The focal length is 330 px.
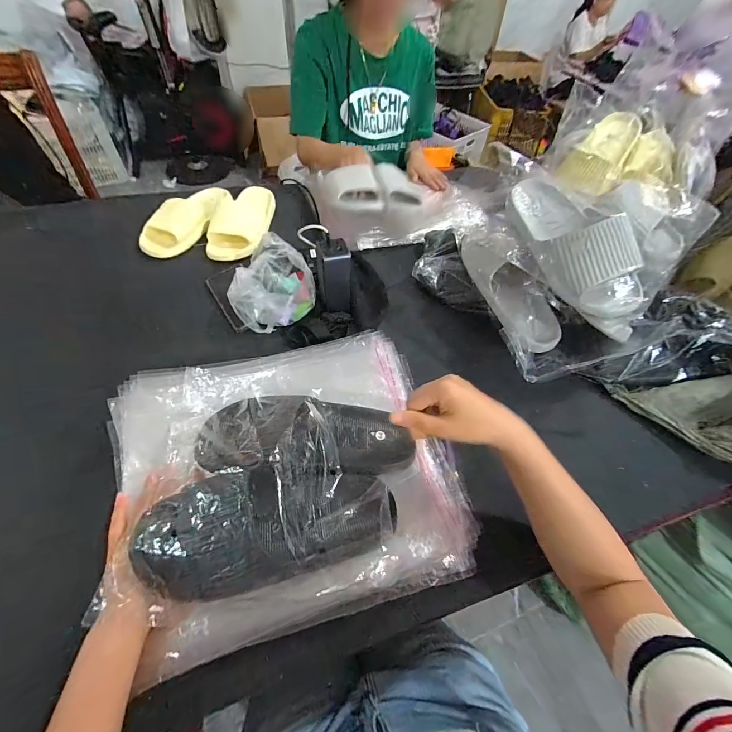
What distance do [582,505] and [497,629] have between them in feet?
3.13

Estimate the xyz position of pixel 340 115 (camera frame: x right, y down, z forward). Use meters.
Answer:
(-0.072, -0.711, 0.946)

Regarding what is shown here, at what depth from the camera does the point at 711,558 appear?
29.70 inches

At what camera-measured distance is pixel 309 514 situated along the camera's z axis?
13.96 inches

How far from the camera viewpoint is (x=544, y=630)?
38.93 inches

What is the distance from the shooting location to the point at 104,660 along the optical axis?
301mm

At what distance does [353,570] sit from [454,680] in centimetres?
27.5

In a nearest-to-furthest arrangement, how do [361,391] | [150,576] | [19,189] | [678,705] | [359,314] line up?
[678,705], [150,576], [361,391], [359,314], [19,189]

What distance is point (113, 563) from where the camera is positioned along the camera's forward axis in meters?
0.33

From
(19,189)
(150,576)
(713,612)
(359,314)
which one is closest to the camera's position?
(150,576)

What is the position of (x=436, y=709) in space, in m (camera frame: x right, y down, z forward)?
(0.088, 0.428, 0.415)

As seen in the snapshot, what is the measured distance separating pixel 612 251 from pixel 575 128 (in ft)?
1.41

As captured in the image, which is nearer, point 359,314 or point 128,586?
point 128,586

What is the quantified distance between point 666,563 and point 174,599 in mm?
1066

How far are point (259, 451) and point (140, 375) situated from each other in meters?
0.26

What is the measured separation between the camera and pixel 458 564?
0.37m

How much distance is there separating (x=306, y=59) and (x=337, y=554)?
3.730ft

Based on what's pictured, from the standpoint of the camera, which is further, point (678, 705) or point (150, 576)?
point (150, 576)

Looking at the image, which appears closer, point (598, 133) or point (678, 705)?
point (678, 705)

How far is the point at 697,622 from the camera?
0.81 metres

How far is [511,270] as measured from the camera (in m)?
0.54

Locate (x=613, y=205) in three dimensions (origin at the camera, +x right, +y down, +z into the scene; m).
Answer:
(0.366, -0.237, 0.493)

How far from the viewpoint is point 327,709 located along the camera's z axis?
443 mm
